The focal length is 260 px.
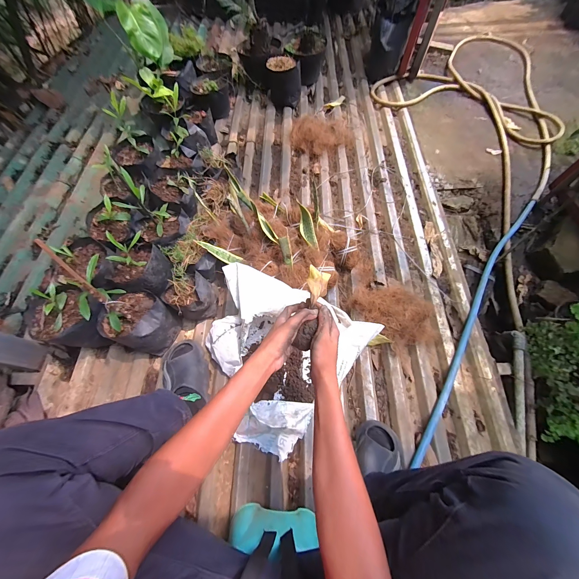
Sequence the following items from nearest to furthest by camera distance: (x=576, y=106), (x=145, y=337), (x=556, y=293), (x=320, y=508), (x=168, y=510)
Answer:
(x=168, y=510)
(x=320, y=508)
(x=145, y=337)
(x=556, y=293)
(x=576, y=106)

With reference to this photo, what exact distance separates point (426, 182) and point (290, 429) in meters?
1.025

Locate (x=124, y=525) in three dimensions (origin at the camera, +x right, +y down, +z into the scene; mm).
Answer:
(-179, 255, 277)

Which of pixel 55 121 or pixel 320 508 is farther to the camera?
pixel 55 121

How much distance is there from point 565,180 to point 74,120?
6.550 feet

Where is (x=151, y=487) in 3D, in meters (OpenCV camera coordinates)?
(-0.166, 0.239, 0.307)

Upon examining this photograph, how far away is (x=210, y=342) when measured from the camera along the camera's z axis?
0.737 meters

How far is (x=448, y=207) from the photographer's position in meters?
1.023

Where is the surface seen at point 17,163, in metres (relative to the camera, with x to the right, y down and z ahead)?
(-1.092, -0.507, 1.025)

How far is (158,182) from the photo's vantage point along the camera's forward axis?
0.853 meters

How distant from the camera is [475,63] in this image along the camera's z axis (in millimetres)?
1424

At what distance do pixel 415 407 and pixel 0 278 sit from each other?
4.294 ft

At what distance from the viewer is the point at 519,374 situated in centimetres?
70.4

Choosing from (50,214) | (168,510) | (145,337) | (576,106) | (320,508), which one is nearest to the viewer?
(168,510)

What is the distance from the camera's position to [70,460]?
31.1 centimetres

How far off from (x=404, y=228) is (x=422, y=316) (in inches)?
14.47

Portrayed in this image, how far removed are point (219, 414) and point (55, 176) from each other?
1212mm

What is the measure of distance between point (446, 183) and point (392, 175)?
8.30 inches

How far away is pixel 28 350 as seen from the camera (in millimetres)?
689

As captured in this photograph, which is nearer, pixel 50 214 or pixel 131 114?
pixel 50 214

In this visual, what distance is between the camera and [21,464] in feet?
0.872

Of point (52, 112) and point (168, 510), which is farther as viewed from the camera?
point (52, 112)

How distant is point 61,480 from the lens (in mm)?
288
